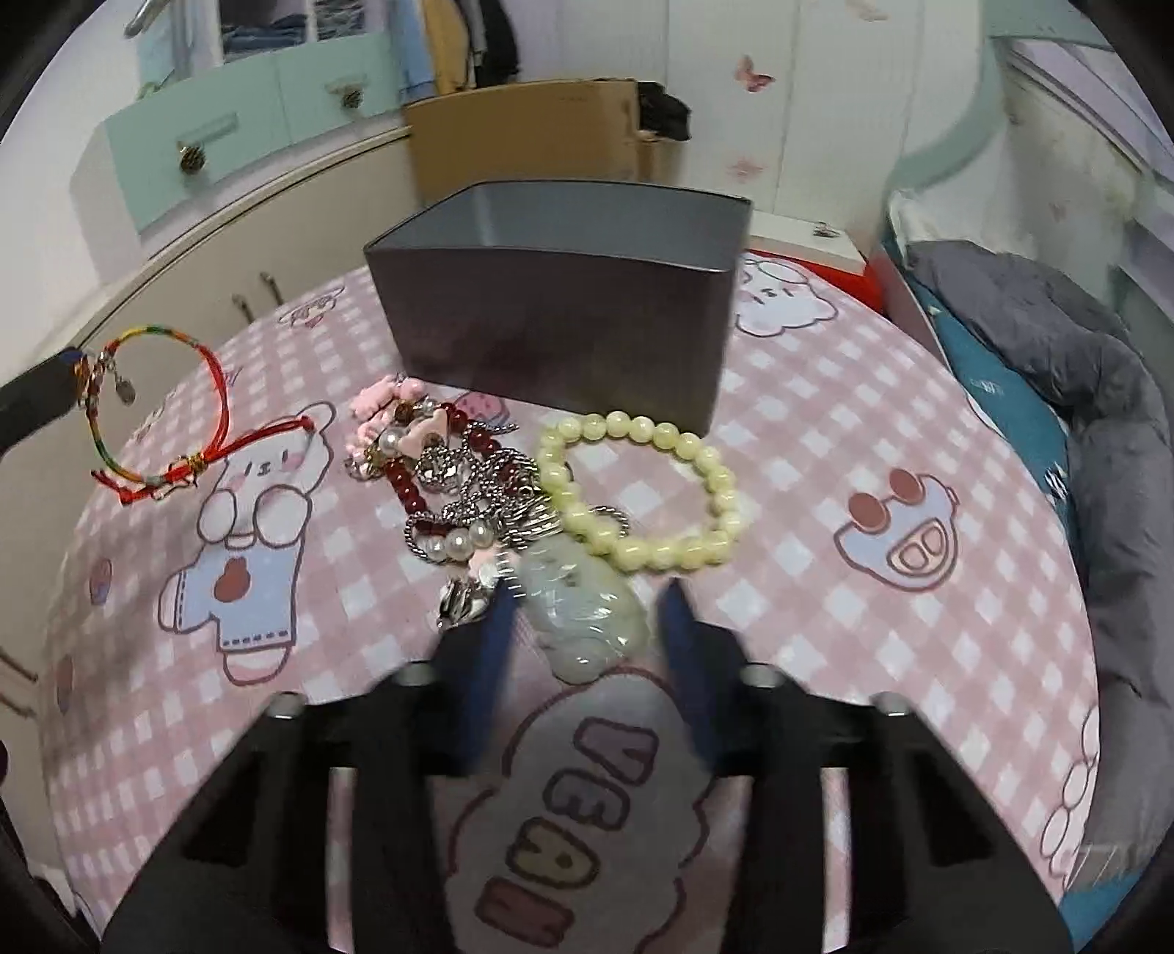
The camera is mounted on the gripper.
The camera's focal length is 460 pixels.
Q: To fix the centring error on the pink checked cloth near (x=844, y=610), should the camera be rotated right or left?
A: right
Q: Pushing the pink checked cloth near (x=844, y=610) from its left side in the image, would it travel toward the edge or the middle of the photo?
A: the edge
